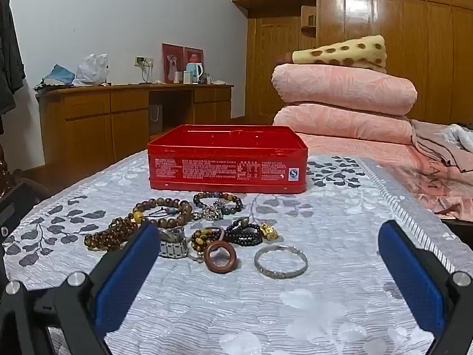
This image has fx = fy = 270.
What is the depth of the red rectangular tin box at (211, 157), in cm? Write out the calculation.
Real span: about 23.9 cm
Endpoints: (147, 156), (307, 160)
Apparent span = sqrt((307 - 147)^2 + (160 - 156)^2) = 160 px
Depth = focal length * real span / apparent span = 270 * 23.9 / 160 = 40.3 cm
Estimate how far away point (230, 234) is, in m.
0.262
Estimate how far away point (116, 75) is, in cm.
202.7
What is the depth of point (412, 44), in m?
2.895
